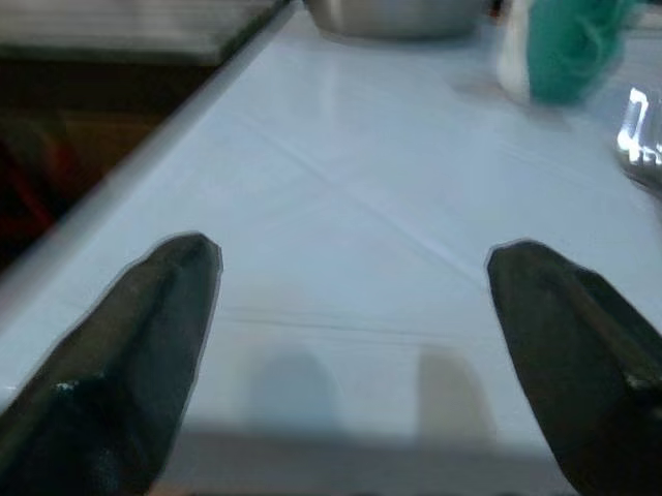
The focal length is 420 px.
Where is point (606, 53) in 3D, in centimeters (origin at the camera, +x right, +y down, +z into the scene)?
(17.4, -11.9, 26.5)

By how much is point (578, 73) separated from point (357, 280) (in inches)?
9.22

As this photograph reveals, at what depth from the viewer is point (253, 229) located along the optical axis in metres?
0.183

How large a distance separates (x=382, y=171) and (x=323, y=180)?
0.035 metres

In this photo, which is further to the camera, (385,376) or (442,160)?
(442,160)

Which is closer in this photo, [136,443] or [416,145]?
[136,443]

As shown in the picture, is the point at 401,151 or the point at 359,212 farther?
the point at 401,151

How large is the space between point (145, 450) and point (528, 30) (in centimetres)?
34.6

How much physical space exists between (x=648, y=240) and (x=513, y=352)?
145mm

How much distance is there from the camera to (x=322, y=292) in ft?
0.504

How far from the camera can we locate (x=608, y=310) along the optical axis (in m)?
0.067

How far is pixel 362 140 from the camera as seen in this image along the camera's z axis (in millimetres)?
267

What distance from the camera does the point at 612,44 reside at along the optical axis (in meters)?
0.262

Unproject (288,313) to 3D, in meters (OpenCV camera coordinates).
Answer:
(-0.015, 0.025, 0.145)

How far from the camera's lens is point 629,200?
216mm

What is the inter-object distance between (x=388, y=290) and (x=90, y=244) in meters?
0.123

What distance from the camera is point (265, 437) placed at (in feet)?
0.392

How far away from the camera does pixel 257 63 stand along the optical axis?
418mm

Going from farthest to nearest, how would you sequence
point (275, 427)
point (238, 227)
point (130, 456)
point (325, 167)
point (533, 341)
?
point (325, 167) → point (238, 227) → point (275, 427) → point (533, 341) → point (130, 456)

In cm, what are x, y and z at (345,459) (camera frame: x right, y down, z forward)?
(0.4, 6.4, 12.2)

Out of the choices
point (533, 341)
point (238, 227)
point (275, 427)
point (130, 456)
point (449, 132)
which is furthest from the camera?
point (449, 132)

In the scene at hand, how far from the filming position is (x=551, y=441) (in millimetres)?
75

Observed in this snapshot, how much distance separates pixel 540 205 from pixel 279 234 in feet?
0.426
